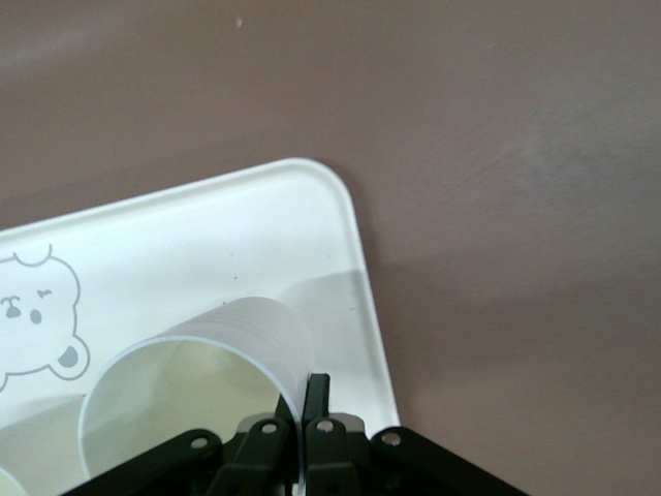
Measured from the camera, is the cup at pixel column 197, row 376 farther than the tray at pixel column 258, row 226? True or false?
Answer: false
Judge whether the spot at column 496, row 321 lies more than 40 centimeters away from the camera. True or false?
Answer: false
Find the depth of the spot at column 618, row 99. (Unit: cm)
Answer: approximately 21.6 centimeters
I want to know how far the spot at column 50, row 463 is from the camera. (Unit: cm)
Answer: approximately 19.6 centimeters
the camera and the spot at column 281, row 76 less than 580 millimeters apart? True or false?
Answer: true
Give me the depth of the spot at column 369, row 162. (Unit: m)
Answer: approximately 0.234 meters
